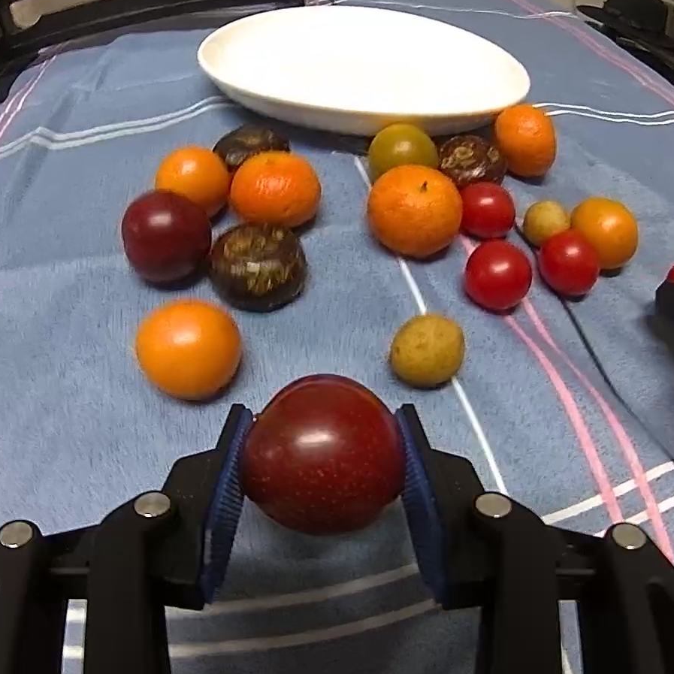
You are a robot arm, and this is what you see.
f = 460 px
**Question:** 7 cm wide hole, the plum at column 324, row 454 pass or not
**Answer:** yes

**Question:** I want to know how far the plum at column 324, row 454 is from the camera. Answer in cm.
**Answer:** 9.7 cm

